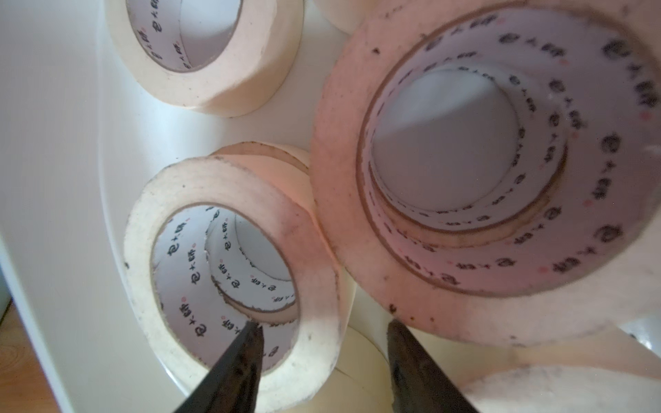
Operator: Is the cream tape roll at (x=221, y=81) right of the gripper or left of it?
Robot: left
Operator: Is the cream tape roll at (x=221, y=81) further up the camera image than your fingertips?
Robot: yes
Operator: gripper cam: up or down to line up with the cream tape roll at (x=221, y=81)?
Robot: up
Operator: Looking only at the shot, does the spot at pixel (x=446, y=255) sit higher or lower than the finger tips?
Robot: higher
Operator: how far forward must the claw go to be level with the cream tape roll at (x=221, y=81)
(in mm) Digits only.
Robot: 80
